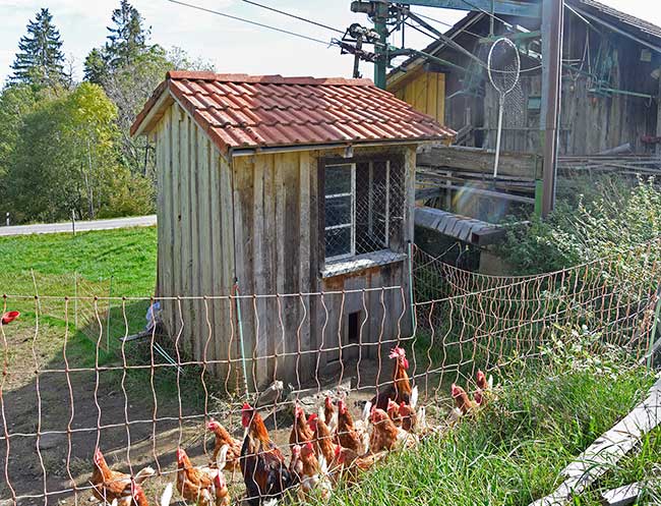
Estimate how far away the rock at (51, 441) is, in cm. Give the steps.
Edge pixels: (38, 443), (64, 437)
Real size: about 26.3 cm
Apparent size = sqrt((64 - 38)^2 + (443 - 437)^2) = 27 px
Focal length: about 600 px
Depth = focal length * real size / apparent size = 600 * 26.3 / 27 = 584.4 cm
